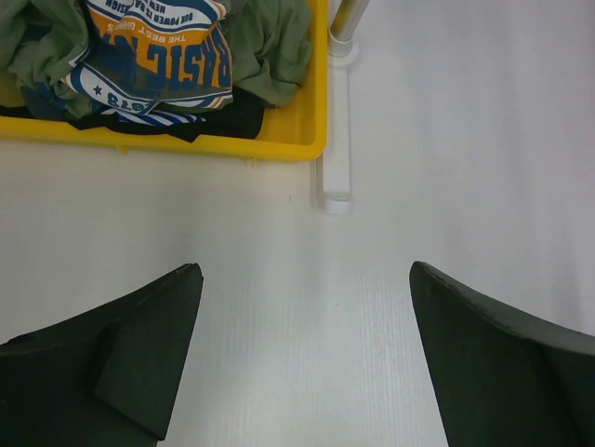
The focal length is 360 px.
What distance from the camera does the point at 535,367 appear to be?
0.222 ft

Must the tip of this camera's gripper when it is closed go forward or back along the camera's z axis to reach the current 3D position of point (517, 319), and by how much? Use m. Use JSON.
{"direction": "back", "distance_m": 0.063}

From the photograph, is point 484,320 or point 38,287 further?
point 38,287

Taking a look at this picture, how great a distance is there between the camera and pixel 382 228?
391 millimetres

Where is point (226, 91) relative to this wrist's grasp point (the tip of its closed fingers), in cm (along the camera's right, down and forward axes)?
(-6.2, -12.6, 14.3)

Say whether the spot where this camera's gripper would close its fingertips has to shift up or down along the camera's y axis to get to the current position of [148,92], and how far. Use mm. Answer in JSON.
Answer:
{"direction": "up", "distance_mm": 113}

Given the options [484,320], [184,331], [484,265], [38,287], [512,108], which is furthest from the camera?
[512,108]

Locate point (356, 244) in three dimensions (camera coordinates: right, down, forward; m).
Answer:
(0.057, 0.021, 0.383)

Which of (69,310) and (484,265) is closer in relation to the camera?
(69,310)

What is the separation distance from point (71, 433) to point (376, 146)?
38.2 cm

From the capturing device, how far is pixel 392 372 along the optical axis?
366 mm

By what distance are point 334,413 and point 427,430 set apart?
99 mm

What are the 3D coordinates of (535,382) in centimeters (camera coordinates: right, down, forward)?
(4.4, 3.0, 6.7)

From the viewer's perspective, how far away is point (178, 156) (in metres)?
0.36

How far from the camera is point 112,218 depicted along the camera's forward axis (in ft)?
1.12

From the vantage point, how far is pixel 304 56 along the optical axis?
0.35 meters

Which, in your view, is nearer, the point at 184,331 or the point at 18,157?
the point at 184,331

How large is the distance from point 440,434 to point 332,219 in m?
0.24

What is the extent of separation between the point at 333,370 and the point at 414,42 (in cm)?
39.0

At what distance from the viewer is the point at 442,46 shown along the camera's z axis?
0.45m

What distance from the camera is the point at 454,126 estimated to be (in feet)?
1.41

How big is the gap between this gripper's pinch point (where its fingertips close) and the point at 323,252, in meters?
0.23

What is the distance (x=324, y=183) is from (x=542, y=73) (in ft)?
1.14

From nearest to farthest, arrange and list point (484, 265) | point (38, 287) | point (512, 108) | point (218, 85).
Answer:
1. point (218, 85)
2. point (38, 287)
3. point (484, 265)
4. point (512, 108)

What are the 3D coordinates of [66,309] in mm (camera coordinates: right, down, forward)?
(-212, 77, 323)

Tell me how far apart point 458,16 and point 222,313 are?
462 mm

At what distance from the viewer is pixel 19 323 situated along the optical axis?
12.37 inches
